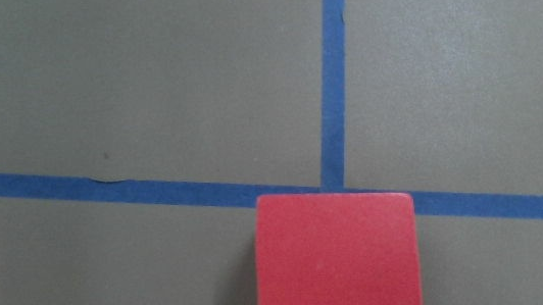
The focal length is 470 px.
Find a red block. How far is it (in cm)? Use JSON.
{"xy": [338, 253], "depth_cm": 14.7}
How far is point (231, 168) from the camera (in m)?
0.202
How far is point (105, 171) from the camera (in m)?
0.202
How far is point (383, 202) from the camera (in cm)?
15.0
